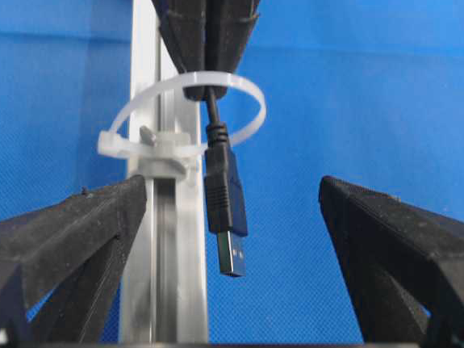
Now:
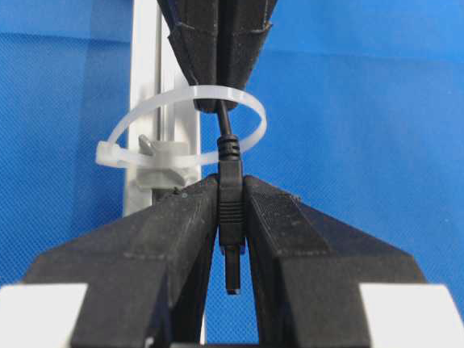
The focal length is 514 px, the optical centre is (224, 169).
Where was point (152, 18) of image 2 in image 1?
[152, 18]
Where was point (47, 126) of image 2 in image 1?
[48, 121]
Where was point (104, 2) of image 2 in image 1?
[104, 2]
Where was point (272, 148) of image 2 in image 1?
[271, 141]
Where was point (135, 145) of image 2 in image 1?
[136, 136]
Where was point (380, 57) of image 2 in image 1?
[376, 53]
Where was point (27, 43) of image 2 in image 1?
[29, 42]
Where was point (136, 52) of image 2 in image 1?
[136, 47]
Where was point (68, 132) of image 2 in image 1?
[70, 128]
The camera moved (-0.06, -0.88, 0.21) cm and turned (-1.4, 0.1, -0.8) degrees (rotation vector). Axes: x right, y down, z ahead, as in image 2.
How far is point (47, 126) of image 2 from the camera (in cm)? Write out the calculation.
Match in image 1: (48, 121)
Lens distortion: small
Without the rotation = (48, 121) rotated by (1.4, -0.1, 0.8) degrees = (47, 106)
Shift in y = 106 - 126 = -20 px
Pixels from centre = 106 - 169 = -63 px
Depth = (focal length × move down - pixels from centre × move ahead) / shift = (514 × (-0.88) - (-63) × 0.21) / (-20) = (-452.32 - (-13.23)) / (-20) = -439.09 / (-20) = 22.0 cm
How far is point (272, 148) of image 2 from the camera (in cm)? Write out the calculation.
Match in image 1: (271, 141)
Lens distortion: small
Without the rotation = (271, 141) rotated by (1.4, -0.1, 0.8) degrees = (271, 129)
Shift in y = 129 - 148 = -19 px
Pixels from centre = 129 - 169 = -40 px
Depth = (focal length × move down - pixels from centre × move ahead) / shift = (514 × (-0.88) - (-40) × 0.21) / (-19) = (-452.32 - (-8.4)) / (-19) = -443.92 / (-19) = 23.4 cm
